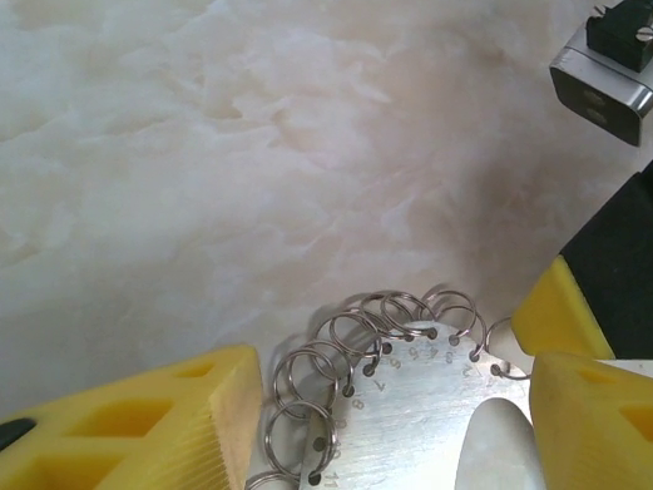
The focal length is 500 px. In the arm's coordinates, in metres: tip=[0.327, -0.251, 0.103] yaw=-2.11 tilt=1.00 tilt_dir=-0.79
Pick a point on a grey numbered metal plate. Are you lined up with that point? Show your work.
Grey numbered metal plate: at (402, 426)
Where the gripper would land if lowered straight down: (299, 411)
Gap right in the image ≈ 0.038 m
Gap up in the image ≈ -0.003 m
Image right, in the arm's axes = (cos(yaw), sin(yaw)) = (cos(-2.11), sin(-2.11)) = (-0.513, -0.858)
Image up, in the arm's axes = (-sin(yaw), cos(yaw)) = (0.858, -0.513)
Move = gap right × image right + gap up × image up = 0.038 × (-0.513, -0.858) + (-0.003) × (0.858, -0.513) = (-0.022, -0.031) m
New position = tip + move = (0.327, -0.251) + (-0.022, -0.031) = (0.305, -0.282) m
Length of the move = √((-0.022)² + (-0.031)²) = 0.038 m
Lined up (within 0.02 m)? 0.038 ≥ 0.02, so no
